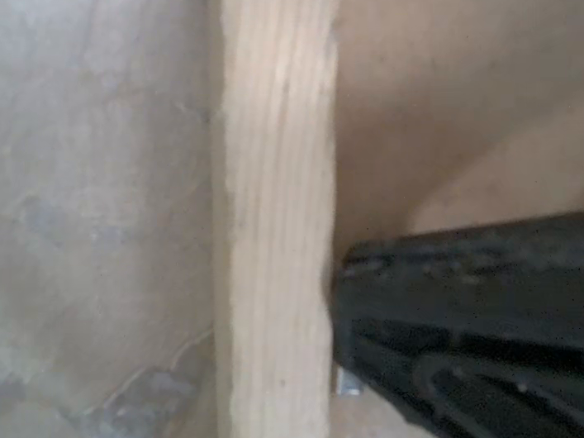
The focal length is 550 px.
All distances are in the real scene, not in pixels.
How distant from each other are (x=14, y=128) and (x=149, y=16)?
25mm

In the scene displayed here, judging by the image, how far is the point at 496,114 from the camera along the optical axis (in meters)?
0.096

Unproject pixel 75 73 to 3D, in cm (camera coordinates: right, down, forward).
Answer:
(-3.2, -1.9, 8.4)

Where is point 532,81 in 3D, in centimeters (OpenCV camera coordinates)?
(3.9, -2.1, 9.7)

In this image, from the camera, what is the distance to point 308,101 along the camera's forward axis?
0.237 ft

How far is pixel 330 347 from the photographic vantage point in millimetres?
76

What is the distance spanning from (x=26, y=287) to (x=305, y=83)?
0.052 metres

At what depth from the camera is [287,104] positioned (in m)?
0.072

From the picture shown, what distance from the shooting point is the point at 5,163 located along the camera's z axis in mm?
83

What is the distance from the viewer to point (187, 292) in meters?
0.090

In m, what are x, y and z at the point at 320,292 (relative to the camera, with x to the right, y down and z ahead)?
(0.004, 0.009, 0.074)

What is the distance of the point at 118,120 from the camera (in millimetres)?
85

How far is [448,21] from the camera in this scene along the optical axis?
92 millimetres

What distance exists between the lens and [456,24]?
9.3 centimetres

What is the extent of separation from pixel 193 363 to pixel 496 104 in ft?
0.211
